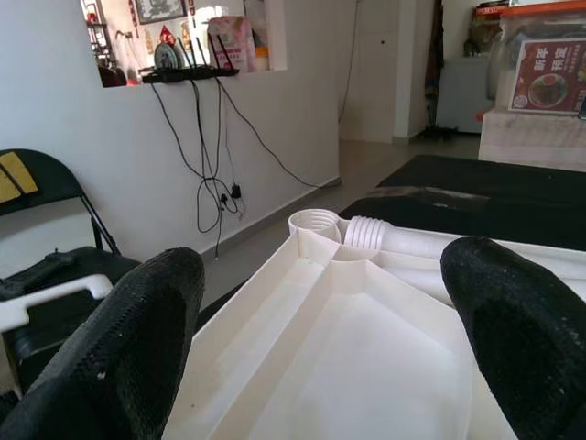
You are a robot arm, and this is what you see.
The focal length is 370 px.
Is the spot at 496,266 less than 4.7 cm from the camera? (Y/N) -> N
Which object, the spot at 559,300 or the spot at 300,364, has more distance to the camera? -> The spot at 300,364
Tell me if the spot at 126,298 is farther away than the spot at 363,377. (Y/N) -> N
For this image, determine the depth of the spot at 314,217. -> Approx. 36.1 cm
Let me know the depth of the spot at 533,346. -> Approx. 6.8 cm
What distance is there between the spot at 533,346 and the spot at 300,364? -> Approx. 16.7 cm
How far is the spot at 314,217 to the spot at 496,266? -> Approx. 28.2 cm
